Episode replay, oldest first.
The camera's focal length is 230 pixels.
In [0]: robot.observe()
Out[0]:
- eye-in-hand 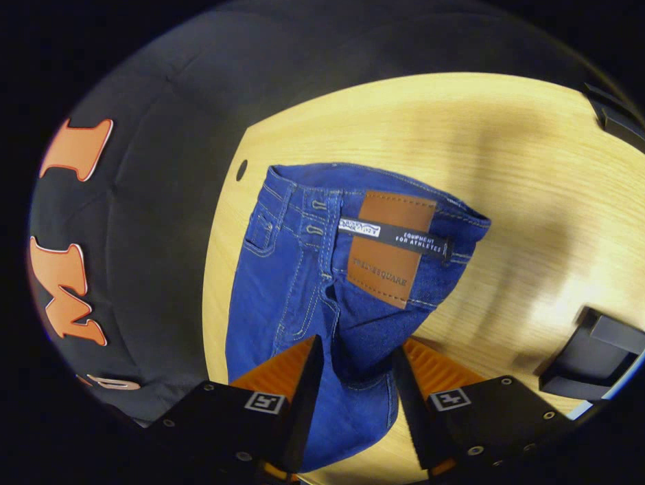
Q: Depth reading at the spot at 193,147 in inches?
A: ~15.5 inches
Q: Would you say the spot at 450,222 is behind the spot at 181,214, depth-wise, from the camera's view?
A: no
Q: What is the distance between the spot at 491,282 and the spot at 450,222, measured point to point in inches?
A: ~1.9 inches
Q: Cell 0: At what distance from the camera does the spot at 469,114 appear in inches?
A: ~4.3 inches
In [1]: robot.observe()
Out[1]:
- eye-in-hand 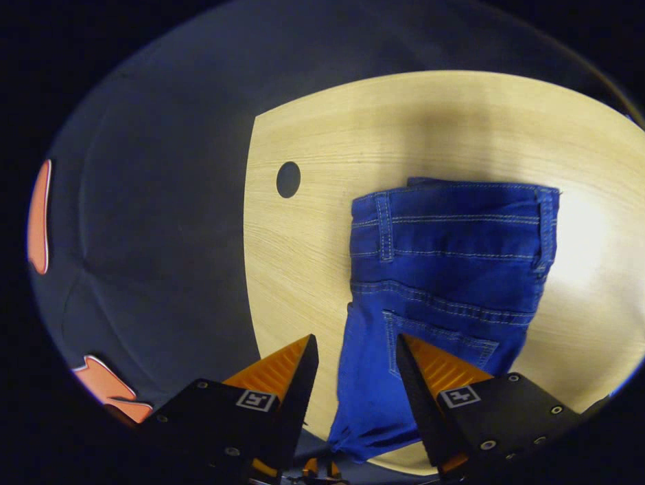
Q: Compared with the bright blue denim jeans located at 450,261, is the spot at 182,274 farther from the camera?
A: yes
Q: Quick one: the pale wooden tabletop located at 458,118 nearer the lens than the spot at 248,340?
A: yes
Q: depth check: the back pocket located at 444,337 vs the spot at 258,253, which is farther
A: the spot at 258,253
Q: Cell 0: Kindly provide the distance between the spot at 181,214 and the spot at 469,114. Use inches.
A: ~21.8 inches
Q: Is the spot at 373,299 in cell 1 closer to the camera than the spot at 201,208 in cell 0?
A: yes
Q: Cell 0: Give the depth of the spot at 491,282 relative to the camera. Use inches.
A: ~3.8 inches
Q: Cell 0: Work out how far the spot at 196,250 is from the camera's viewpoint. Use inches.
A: ~19.9 inches
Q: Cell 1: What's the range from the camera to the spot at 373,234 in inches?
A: ~7.6 inches
